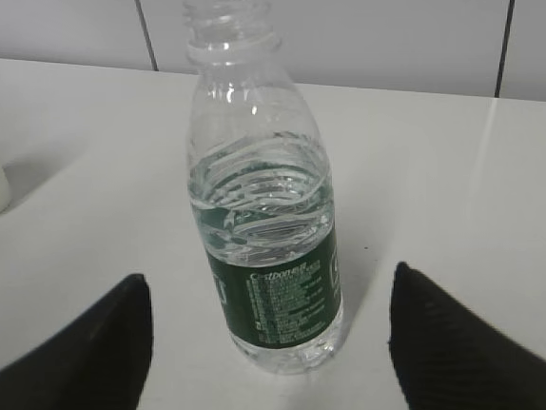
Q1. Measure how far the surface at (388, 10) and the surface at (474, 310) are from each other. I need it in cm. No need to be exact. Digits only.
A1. 31

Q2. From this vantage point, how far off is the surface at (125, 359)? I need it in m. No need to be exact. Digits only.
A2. 0.10

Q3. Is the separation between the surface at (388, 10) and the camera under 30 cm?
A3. No

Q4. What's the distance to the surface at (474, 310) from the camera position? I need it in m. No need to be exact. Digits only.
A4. 0.25

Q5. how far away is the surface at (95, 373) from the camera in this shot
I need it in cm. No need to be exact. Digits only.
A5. 9

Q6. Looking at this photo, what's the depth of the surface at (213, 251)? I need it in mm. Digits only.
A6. 195

